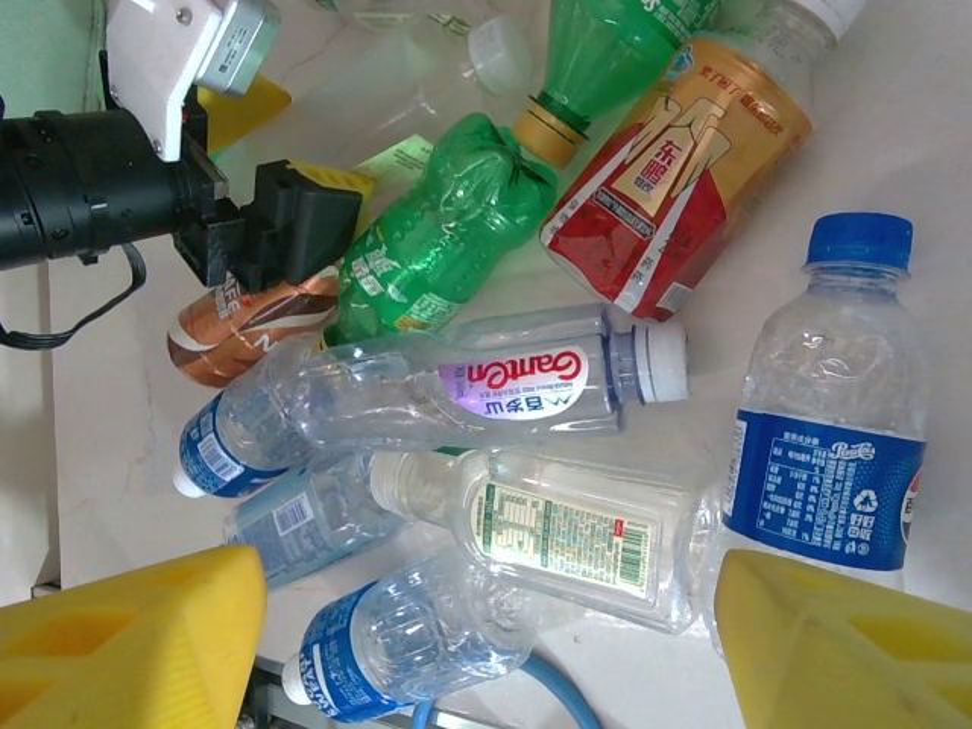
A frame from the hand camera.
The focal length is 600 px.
Left or right of the gripper: the blue-capped bottle near (x=831, y=418)? Tell me briefly.
Answer:
From what I can see, right.
Tell me the sideways distance I'd have to cover to line up with the white cap near (x=659, y=342). Tell me briefly.
Answer:
6.5 cm right or so.
Estimate how much forward motion is left before the fingertips draw level with the blue-capped bottle near (x=831, y=418). Tell me briefly.
Answer:
8.6 cm or so.
What distance is the white cap near (x=659, y=342) from the camera at? Tell me briefly.
Answer:
About 22.8 cm from the camera.
Which way is the white label near (x=599, y=547) from the gripper, left or right? Answer in a sentence.
Answer:
Pretty sure it's right.
What's the range from the camera to the white label near (x=599, y=547)? Tell me briefly.
Answer:
Roughly 22.0 cm.
